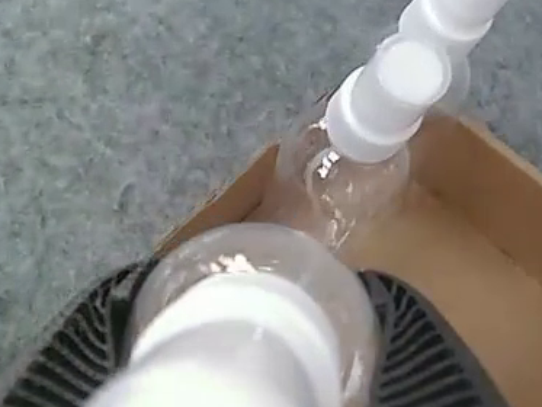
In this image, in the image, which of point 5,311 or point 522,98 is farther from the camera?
point 522,98

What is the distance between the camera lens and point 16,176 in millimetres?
274

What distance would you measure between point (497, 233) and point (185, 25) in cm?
17.8

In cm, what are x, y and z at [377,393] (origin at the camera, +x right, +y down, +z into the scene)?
(1.6, 2.8, 9.8)

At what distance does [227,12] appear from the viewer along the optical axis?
328 millimetres

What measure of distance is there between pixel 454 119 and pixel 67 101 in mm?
170

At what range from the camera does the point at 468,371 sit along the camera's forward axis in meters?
0.098

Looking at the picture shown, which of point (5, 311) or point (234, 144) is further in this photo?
point (234, 144)

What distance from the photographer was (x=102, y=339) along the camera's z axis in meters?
0.110

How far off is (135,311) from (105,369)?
14 mm

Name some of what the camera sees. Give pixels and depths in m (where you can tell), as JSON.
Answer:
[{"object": "cardboard box", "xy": [534, 247], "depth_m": 0.282}, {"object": "capped bottle", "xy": [241, 320]}]

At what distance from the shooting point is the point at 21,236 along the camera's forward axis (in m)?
0.264

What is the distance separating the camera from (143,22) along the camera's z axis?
0.317 metres

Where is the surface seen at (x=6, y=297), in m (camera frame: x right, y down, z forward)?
(-0.100, 0.035, 0.254)

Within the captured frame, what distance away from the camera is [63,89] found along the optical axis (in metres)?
0.295

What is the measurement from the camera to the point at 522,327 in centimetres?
28.1

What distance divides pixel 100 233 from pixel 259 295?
190 millimetres
